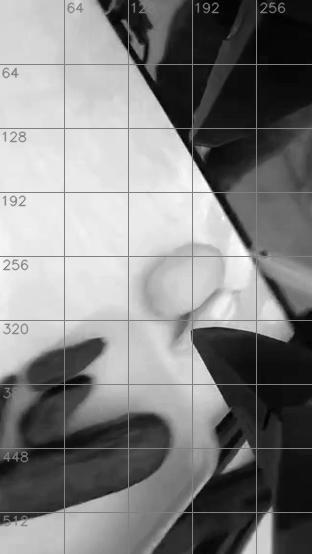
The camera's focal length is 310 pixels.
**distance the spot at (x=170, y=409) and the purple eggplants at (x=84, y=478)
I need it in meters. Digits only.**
0.097

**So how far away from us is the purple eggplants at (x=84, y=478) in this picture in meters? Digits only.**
0.196

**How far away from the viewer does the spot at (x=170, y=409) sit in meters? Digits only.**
0.274

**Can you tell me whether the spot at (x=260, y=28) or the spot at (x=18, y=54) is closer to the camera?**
spot at (x=260, y=28)

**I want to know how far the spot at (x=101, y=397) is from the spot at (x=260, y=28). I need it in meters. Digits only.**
0.246

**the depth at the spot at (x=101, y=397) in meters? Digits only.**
0.247

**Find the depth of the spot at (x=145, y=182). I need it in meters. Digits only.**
0.314

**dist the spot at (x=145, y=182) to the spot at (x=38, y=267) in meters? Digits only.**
0.140

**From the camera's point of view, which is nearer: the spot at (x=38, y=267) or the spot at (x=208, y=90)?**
spot at (x=208, y=90)

